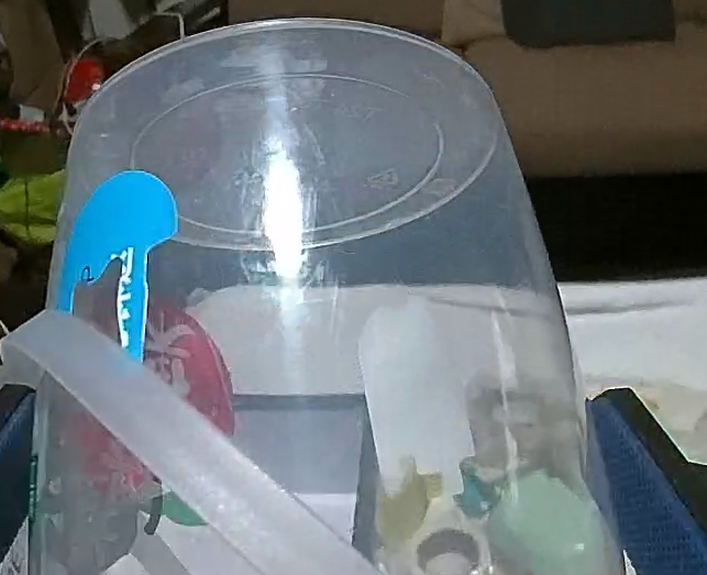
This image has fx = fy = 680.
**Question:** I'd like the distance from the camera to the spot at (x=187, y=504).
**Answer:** The range from the camera to the spot at (x=187, y=504) is 79 millimetres.

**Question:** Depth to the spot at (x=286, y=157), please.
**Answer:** The estimated depth of the spot at (x=286, y=157) from the camera is 102 millimetres.

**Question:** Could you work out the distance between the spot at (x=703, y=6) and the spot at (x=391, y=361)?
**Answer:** From the spot at (x=703, y=6) to the spot at (x=391, y=361) it is 1710 millimetres.

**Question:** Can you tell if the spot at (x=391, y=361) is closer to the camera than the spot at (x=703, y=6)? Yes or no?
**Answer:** yes

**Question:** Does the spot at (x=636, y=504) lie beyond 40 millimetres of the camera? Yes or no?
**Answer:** yes

